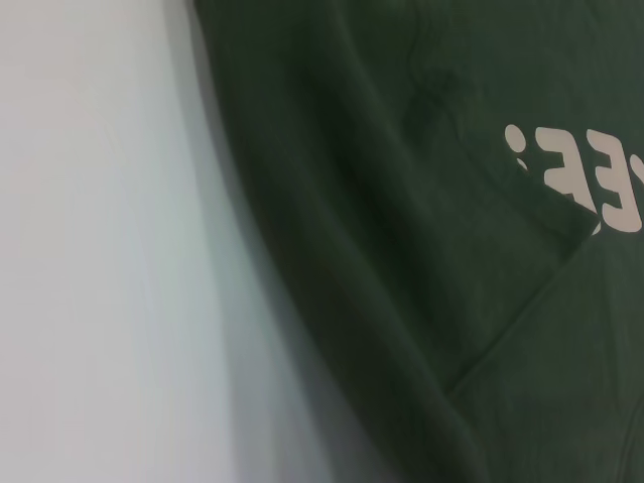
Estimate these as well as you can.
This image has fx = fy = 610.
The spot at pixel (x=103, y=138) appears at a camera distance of 17.2 centimeters.
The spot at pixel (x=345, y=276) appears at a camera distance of 19.3 centimeters.
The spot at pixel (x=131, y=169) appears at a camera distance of 17.4 centimeters.
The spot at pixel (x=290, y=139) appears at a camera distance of 19.7 centimeters.
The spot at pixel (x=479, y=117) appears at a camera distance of 26.3 centimeters.
